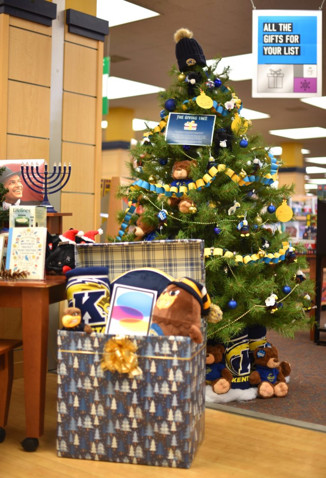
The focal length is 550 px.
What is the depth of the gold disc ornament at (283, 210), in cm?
309.4
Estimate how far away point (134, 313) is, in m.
2.174
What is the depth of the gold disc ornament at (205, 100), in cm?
302.0
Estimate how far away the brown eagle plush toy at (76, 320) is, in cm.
211.5
